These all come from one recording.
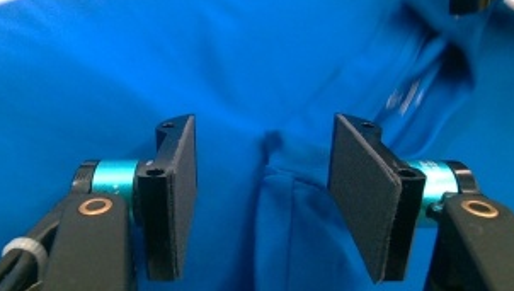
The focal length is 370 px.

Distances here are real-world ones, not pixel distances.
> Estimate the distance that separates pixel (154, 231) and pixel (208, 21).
As the crow flies, pixel (154, 231) to pixel (208, 21) is 13.4 cm.
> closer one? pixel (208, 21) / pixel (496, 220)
Of pixel (208, 21) and pixel (496, 220), the lower depth value goes to pixel (496, 220).
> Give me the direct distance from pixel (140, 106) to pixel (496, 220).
Measured in 3D, the distance from pixel (140, 106) to pixel (496, 220) is 13.6 cm.
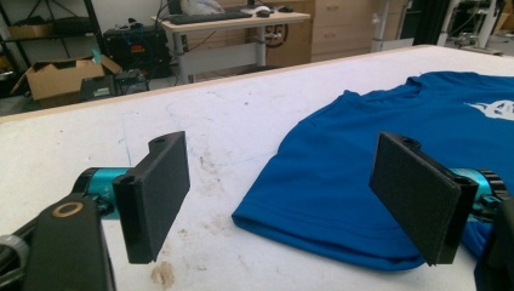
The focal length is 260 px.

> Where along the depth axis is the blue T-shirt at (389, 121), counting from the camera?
The depth at the blue T-shirt at (389, 121) is 27.2 cm.
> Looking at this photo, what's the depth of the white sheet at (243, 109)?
The white sheet at (243, 109) appears at a camera distance of 30.9 cm.
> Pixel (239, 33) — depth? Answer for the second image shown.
The image puts pixel (239, 33) at a depth of 191.3 cm.
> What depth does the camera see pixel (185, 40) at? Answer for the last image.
The depth at pixel (185, 40) is 149.8 cm.
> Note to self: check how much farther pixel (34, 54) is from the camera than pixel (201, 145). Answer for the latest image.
Subtracting the depth of pixel (201, 145) from that of pixel (34, 54) gives 206.7 cm.
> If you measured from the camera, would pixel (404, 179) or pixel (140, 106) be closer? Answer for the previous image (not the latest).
Between pixel (404, 179) and pixel (140, 106), the one that comes first in depth is pixel (404, 179).
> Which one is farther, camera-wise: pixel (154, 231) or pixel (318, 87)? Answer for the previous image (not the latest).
Between pixel (154, 231) and pixel (318, 87), the more distant from the lens is pixel (318, 87).
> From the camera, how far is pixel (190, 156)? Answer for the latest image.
The depth of pixel (190, 156) is 22.3 cm.
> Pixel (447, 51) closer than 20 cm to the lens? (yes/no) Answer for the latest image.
no
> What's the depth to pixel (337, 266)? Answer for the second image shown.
Seen from the camera, pixel (337, 266) lies at a depth of 13.6 cm.
